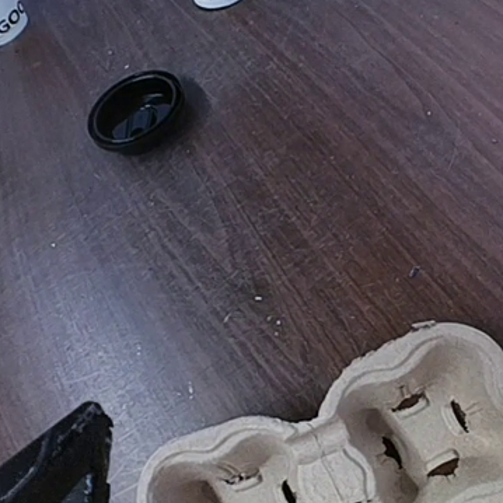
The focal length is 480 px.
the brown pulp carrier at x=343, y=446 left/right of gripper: right
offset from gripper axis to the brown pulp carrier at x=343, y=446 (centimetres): right: 1.6 and down: 12.1
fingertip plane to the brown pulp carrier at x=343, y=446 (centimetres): 8.1
